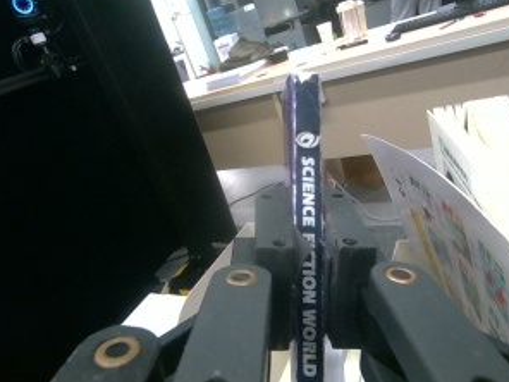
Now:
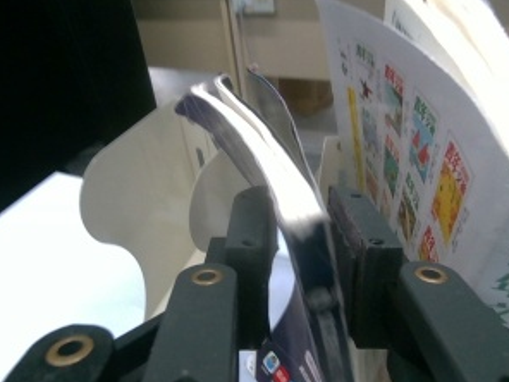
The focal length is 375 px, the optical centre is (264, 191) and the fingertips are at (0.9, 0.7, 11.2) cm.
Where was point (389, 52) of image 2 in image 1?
[442, 192]
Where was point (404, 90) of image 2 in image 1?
[465, 229]
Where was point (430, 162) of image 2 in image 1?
out of view
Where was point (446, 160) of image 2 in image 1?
out of view
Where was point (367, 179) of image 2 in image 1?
[449, 290]
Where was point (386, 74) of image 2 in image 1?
[444, 209]
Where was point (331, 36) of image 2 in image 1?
[383, 165]
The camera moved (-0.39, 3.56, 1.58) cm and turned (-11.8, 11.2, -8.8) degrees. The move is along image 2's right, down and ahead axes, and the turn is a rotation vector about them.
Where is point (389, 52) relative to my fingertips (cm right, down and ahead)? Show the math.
In image 1: (442, 192)
Lens distortion: small
With the camera's turn undone = (442, 192) rotated by (11.8, -11.2, 8.8) degrees = (364, 137)
Disparity in y = 137 - 52 = 85 px
Pixels from centre = 137 - 191 = -54 px
Depth = (focal length * move down - pixels from centre * move ahead) / disparity = (375 * 3.56 - (-54) * 1.58) / 85 = (1335 - (-85.32)) / 85 = 1420.32 / 85 = 16.7 cm
Right of the camera = (x - centre x) * depth / focal length = (389 - 264) * 16.7 / 375 = 5.6 cm
Down from the camera = (y - centre y) * depth / focal length = (52 - 191) * 16.7 / 375 = -6.2 cm
Offset = (right, down, depth) - fingertips = (5.6, -6.2, 16.7) - (0.9, 0.7, 11.2) = (4.7, -6.9, 5.5) cm
If I closed now, would that point be between the fingertips? no
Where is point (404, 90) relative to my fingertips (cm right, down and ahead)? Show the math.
In image 1: (465, 229)
Lens distortion: small
With the camera's turn undone = (465, 229) rotated by (11.8, -11.2, 8.8) degrees = (376, 174)
Disparity in y = 174 - 90 = 84 px
Pixels from centre = 174 - 191 = -17 px
Depth = (focal length * move down - pixels from centre * move ahead) / disparity = (375 * 3.56 - (-17) * 1.58) / 84 = (1335 - (-26.86)) / 84 = 1361.86 / 84 = 16.2 cm
Right of the camera = (x - centre x) * depth / focal length = (404 - 264) * 16.2 / 375 = 6.0 cm
Down from the camera = (y - centre y) * depth / focal length = (90 - 191) * 16.2 / 375 = -4.4 cm
Offset = (right, down, depth) - fingertips = (6.0, -4.4, 16.2) - (0.9, 0.7, 11.2) = (5.1, -5.1, 5.0) cm
If I closed now, would that point be between the fingertips? no
